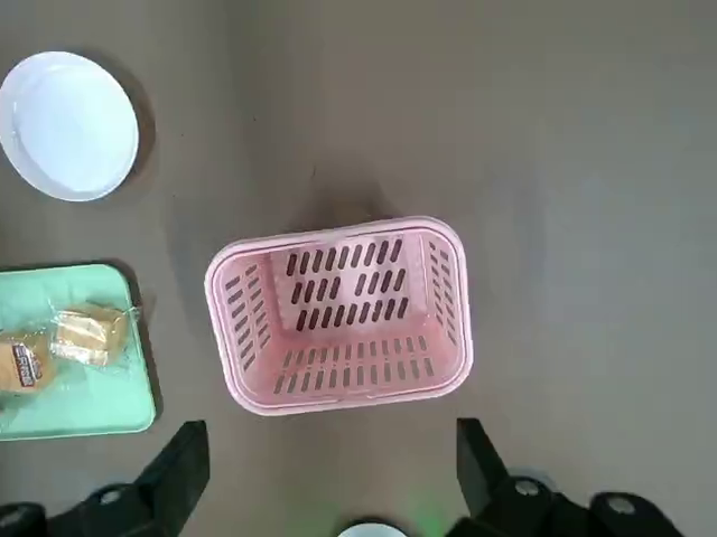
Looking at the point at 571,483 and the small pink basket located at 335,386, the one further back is the point at 571,483.
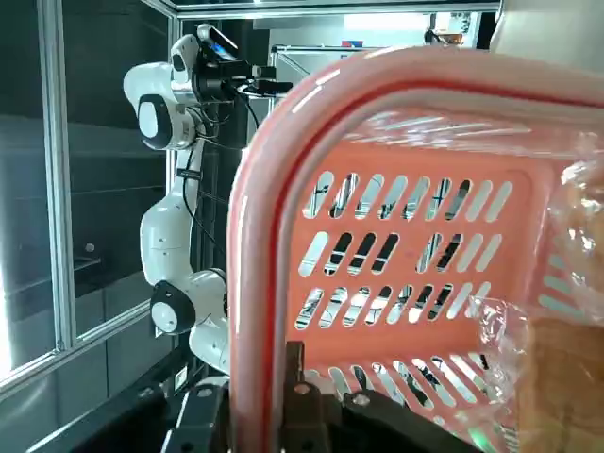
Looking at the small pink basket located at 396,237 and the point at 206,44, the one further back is the point at 206,44.
